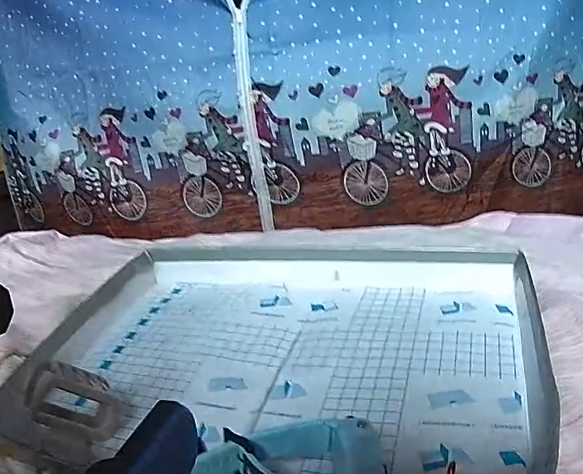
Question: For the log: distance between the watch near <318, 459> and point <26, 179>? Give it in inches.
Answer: roughly 49.7 in

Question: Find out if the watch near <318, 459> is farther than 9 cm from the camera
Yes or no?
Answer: yes

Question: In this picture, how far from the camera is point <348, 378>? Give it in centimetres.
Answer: roughly 31.5 cm

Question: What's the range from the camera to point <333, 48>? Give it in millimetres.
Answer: roughly 947 mm

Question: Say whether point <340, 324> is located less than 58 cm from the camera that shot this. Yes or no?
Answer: yes

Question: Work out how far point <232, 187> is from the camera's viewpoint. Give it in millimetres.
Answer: roughly 1107 mm

